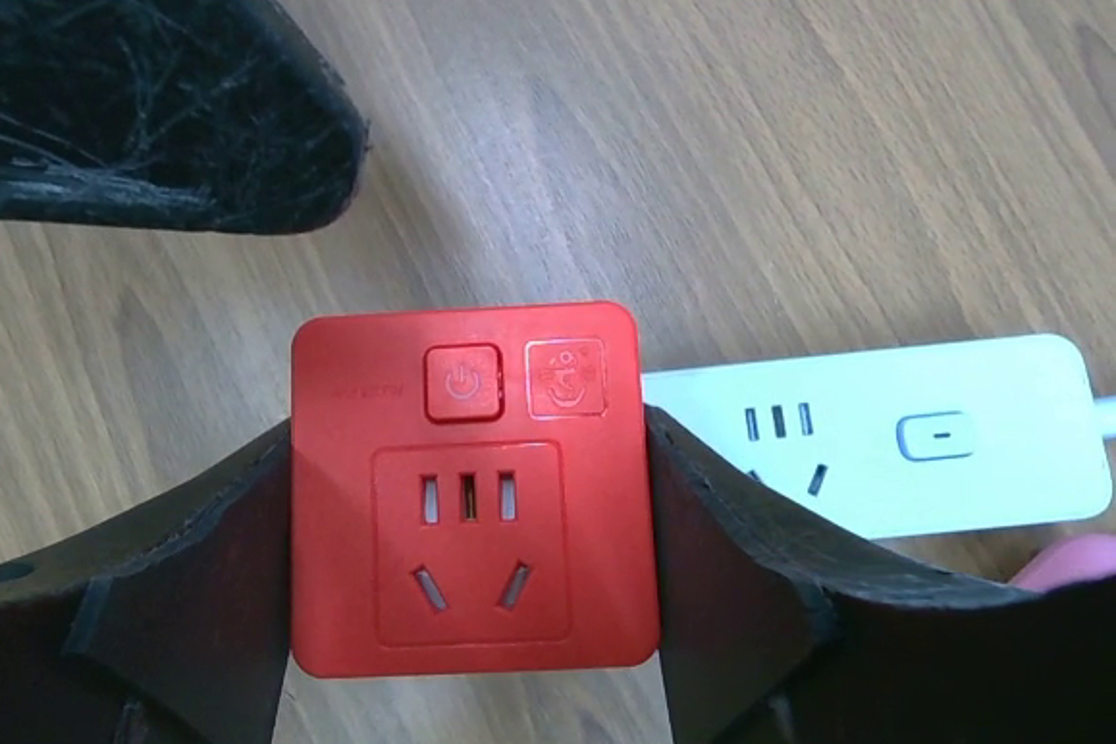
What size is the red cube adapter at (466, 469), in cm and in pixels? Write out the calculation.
True span ≈ 5.7 cm
Endpoints: (458, 312), (478, 672)
Apparent span = √((478 − 458)² + (672 − 312)²) = 361 px
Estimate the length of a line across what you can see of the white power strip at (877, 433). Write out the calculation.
True span ≈ 4.3 cm
Endpoints: (869, 351), (887, 537)
Apparent span = √((887 − 869)² + (537 − 351)²) = 187 px
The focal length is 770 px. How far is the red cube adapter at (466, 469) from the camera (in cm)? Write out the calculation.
Depth = focal length × true span / apparent span = 770 × 5.7 / 361 = 12.2 cm
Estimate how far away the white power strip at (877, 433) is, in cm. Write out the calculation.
Depth = focal length × true span / apparent span = 770 × 4.3 / 187 = 17.7 cm
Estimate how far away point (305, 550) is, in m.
0.122
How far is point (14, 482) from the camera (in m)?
0.219
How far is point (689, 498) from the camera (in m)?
0.105
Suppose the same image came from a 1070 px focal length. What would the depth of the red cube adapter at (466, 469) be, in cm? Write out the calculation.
Depth = focal length × true span / apparent span = 1070 × 5.7 / 361 = 16.9 cm
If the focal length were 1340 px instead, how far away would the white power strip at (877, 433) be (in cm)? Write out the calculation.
Depth = focal length × true span / apparent span = 1340 × 4.3 / 187 = 30.8 cm
